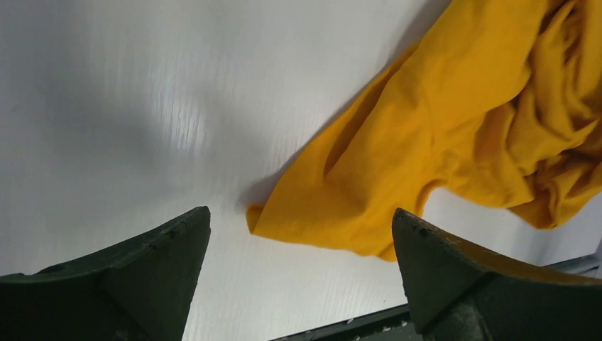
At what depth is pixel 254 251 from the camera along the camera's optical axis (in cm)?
20.0

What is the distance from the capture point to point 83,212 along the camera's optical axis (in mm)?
145

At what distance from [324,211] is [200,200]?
78 mm

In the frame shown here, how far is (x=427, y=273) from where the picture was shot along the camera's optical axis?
0.341 feet

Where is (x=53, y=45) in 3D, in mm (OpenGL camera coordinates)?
(-101, 52, -122)

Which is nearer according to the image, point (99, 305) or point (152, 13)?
point (99, 305)

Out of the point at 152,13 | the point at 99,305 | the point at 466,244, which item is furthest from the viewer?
the point at 152,13

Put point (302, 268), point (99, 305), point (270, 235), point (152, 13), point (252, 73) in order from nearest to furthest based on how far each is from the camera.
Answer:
point (99, 305)
point (152, 13)
point (252, 73)
point (270, 235)
point (302, 268)

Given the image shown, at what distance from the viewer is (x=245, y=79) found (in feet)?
0.536

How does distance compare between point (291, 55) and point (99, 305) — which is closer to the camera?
point (99, 305)

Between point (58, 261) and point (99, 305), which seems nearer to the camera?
point (99, 305)

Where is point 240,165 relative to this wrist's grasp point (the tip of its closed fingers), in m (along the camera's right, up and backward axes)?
(-0.034, 0.024, -0.027)

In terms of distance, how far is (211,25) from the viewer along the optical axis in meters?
0.148

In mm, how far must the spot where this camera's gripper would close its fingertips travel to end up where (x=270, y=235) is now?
49

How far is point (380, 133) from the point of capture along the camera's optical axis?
200 millimetres

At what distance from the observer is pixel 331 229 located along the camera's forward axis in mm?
202

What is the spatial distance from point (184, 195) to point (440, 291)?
0.132 m

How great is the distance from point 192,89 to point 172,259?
0.283ft

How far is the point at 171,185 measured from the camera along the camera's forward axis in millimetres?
161

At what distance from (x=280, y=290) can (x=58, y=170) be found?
15.3 cm

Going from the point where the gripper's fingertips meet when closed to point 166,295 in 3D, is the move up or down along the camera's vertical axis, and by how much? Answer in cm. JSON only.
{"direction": "down", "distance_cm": 2.3}

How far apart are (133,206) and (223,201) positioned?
1.85 inches

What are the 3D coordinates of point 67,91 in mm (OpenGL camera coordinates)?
(-100, 35, -129)

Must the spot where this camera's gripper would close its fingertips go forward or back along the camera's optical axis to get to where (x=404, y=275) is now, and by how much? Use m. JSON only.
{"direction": "back", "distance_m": 0.021}

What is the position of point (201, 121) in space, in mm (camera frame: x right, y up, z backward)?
(-53, 28, -159)

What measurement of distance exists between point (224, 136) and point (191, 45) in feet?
0.155

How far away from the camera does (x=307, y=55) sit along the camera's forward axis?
176 millimetres
